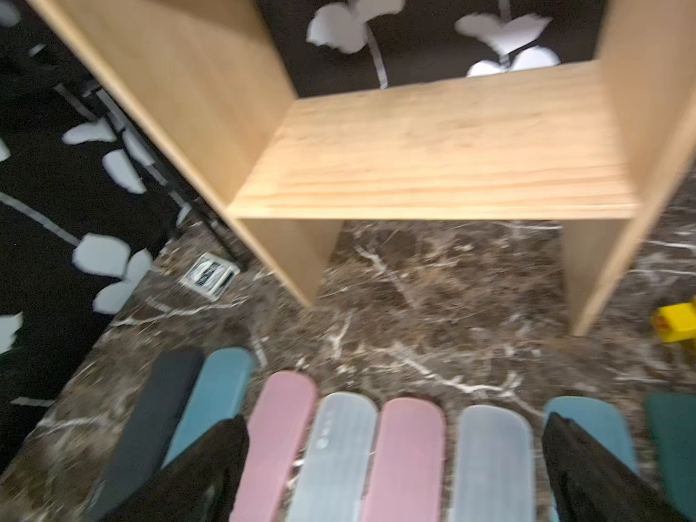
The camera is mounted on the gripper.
[request] what's the forward distance to the pencil cases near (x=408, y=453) from the fingertips along the approach axis
A. 3.6 inches
B. 6.1 inches
[reply] B
[request] In which lateral direction, left or right, does the yellow block sit relative to the gripper?
A. left
B. right
[reply] B
[request] Determine, in the wrist camera frame, whether the TCP must shift up or down to point straight at the pencil cases.
A. up
B. down
[reply] B
[request] How far forward must the end effector still travel before its fingertips draw even with the yellow block?
A. 60.3 inches
B. 8.2 inches
C. 15.9 inches
D. 31.0 inches
[reply] B
[request] Can you confirm the pencil cases lies to the right of the end effector?
A. No
B. Yes
[reply] B
